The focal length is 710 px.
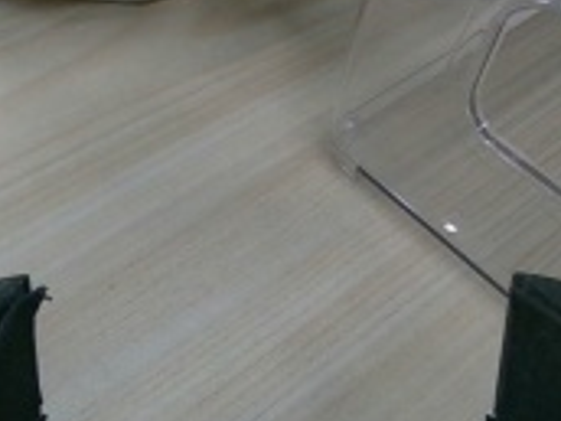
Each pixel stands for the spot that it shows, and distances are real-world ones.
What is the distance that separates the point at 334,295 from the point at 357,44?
8.8cm

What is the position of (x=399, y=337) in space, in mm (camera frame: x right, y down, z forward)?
(26, 28, 158)

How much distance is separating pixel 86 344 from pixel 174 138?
2.49 inches

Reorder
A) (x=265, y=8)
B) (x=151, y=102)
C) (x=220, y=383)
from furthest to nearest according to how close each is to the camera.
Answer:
(x=265, y=8), (x=151, y=102), (x=220, y=383)

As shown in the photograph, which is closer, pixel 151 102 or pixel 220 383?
pixel 220 383

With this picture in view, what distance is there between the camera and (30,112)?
186 mm

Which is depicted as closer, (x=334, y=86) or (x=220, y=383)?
(x=220, y=383)

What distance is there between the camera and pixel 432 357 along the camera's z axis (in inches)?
6.16

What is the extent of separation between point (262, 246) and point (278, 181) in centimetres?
2.1

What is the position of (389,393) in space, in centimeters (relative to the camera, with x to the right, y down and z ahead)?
(2.3, 3.9, 15.0)

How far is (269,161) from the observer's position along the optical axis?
0.18 m

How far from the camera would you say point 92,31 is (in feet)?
0.69

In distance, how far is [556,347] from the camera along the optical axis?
0.282 ft

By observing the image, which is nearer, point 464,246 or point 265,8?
point 464,246

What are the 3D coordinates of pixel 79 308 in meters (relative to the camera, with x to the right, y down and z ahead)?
(-0.044, 0.022, 0.152)

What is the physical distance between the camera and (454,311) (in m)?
0.16

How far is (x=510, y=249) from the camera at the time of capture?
0.18 meters

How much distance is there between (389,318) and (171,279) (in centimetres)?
5.0

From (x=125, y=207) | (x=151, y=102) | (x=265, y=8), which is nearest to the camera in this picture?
(x=125, y=207)

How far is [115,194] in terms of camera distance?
0.17 m

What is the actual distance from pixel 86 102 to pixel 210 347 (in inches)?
3.16

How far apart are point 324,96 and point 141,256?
73 mm

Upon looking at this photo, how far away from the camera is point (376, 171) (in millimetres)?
188
